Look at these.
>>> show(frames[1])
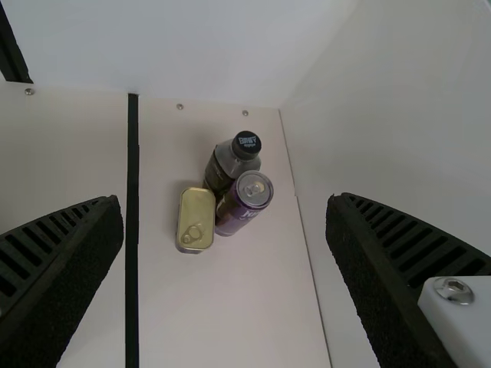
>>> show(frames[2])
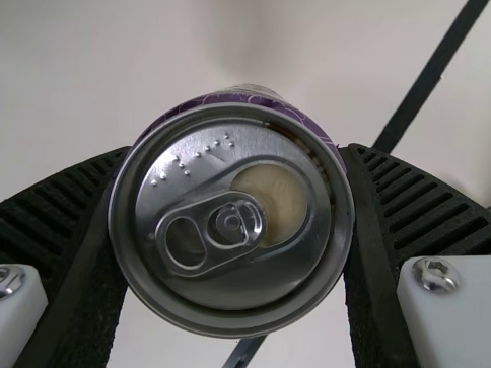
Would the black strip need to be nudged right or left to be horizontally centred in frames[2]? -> left
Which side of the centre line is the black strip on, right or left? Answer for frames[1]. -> left
